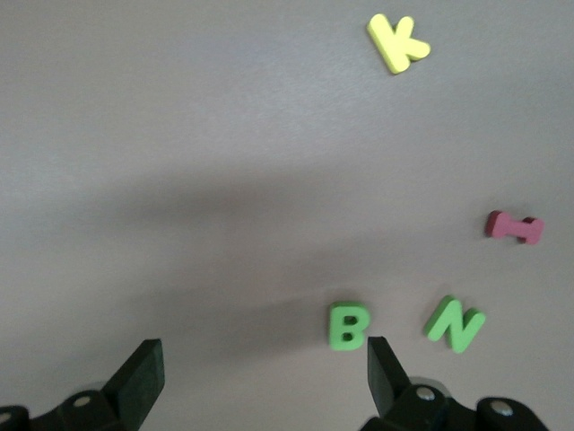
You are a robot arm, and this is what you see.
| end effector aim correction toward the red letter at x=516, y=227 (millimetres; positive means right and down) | (+154, -47) |
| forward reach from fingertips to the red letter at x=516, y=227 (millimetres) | 57 |
